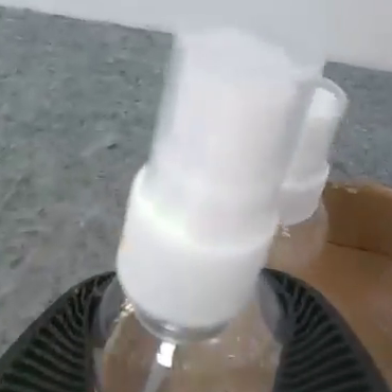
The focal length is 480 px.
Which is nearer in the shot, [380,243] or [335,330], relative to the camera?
[335,330]

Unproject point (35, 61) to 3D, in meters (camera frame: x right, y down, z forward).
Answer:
(-0.107, -0.090, 0.322)

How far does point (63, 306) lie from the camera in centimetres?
10.8

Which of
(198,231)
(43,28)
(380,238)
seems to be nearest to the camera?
(198,231)

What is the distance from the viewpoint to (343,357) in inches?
3.62

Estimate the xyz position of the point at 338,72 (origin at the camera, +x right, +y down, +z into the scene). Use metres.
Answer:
(0.099, -0.086, 0.326)

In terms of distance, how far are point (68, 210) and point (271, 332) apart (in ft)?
0.59

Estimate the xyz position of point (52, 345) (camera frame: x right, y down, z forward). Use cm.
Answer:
(-2.9, 3.0, 9.8)

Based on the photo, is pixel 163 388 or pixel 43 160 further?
pixel 43 160

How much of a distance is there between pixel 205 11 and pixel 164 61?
0.145ft

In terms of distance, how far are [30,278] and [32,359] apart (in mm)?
156

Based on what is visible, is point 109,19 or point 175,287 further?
point 109,19

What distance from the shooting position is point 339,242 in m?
0.25

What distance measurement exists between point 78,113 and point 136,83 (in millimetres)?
43

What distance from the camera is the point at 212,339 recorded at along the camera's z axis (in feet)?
0.33

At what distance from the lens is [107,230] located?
0.840ft

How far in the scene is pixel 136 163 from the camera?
0.28 metres

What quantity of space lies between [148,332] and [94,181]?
17.9cm

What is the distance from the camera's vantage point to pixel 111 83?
31.4 centimetres

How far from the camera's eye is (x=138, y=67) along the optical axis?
32.3 cm

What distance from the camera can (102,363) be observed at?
10.2 centimetres

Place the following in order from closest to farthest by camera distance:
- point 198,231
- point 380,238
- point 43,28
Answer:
point 198,231, point 380,238, point 43,28
